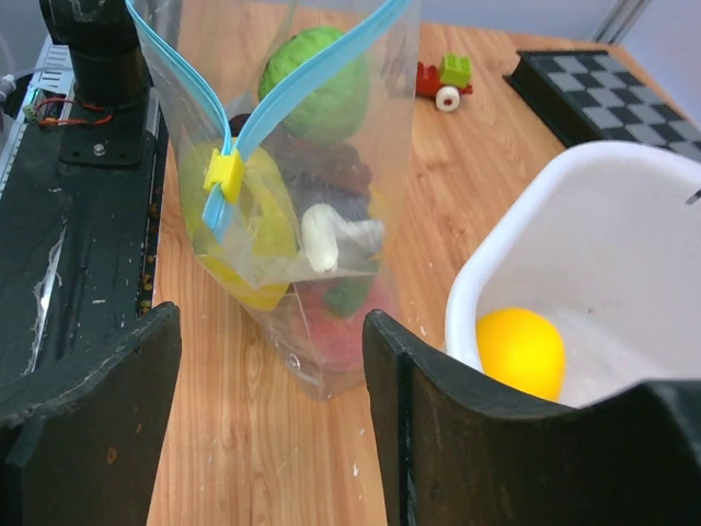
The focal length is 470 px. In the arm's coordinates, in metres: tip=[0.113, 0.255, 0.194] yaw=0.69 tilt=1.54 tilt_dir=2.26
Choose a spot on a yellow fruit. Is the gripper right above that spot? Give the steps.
Yellow fruit: at (521, 350)
Where the gripper would land: (231, 466)
Offset right in the image ~ 0.179 m
Offset up in the image ~ 0.065 m
Image right, in the arm's axes = (cos(yaw), sin(yaw)) = (cos(0.69), sin(0.69)) = (0.771, 0.637)
Image up, in the arm's axes = (-sin(yaw), cos(yaw)) = (-0.637, 0.771)
Move = offset right * image right + offset up * image up = 0.179 * (0.771, 0.637) + 0.065 * (-0.637, 0.771) = (0.097, 0.164) m
Goal = tip + move = (0.113, 0.255) + (0.097, 0.164) = (0.210, 0.419) m
Distance to move = sqrt(0.097**2 + 0.164**2) = 0.191 m
Lined up (within 0.02 m)? 0.191 >= 0.02, so no
